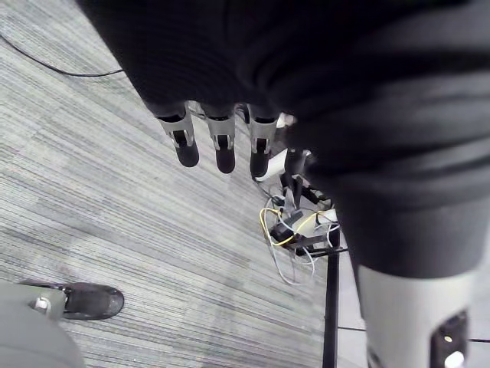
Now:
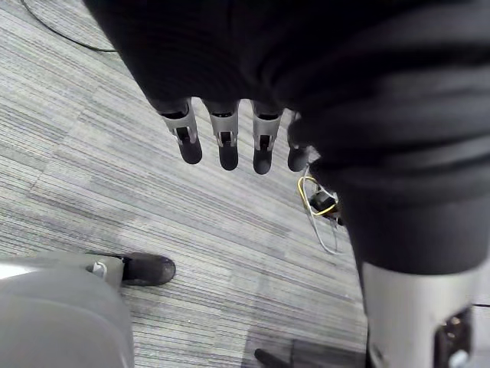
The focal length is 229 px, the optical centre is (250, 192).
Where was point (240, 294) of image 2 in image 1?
[195, 328]
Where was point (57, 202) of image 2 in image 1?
out of view
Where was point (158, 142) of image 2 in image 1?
[117, 167]
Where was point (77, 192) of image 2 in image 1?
[20, 214]
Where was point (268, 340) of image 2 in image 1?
out of view
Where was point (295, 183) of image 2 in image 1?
[256, 214]
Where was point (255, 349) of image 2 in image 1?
out of view
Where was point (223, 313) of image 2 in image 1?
[175, 350]
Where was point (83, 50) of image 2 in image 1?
[47, 71]
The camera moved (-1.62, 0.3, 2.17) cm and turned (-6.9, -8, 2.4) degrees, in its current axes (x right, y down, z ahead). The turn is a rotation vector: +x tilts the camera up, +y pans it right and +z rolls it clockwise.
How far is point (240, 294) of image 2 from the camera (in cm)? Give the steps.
Same point in image 1: (195, 328)
Lens distortion: small
Without the rotation = (195, 328) rotated by (6.9, 8, -2.4) degrees = (235, 292)
Shift in x = 235 - 240 = -5 px, too small to triangulate
Depth by eye ≈ 61.3 cm
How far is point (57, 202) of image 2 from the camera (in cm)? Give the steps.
Same point in image 1: out of view, so can't triangulate
Depth by eye ≈ 47.7 cm
